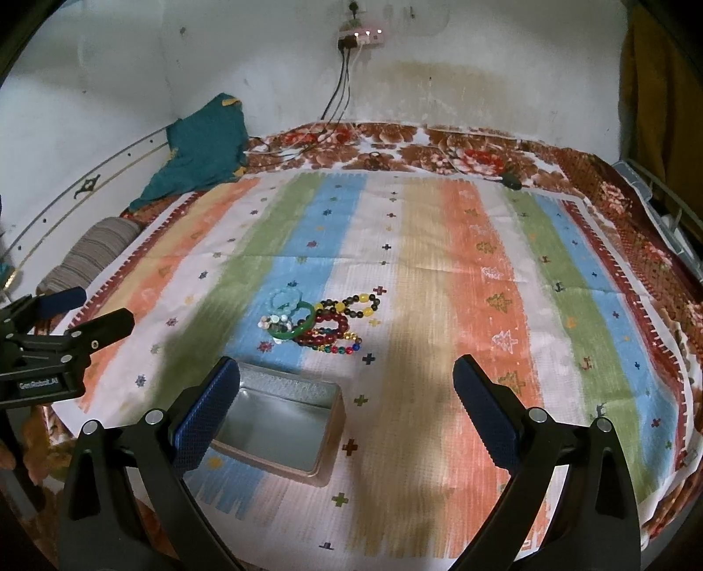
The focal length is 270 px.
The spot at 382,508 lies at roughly 7.4 in from the camera.
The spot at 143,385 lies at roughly 11.5 in from the camera.
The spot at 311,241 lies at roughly 20.2 in from the camera.
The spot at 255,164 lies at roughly 34.2 in from the camera.
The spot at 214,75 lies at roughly 32.4 in from the camera.
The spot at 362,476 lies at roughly 8.6 in from the camera.
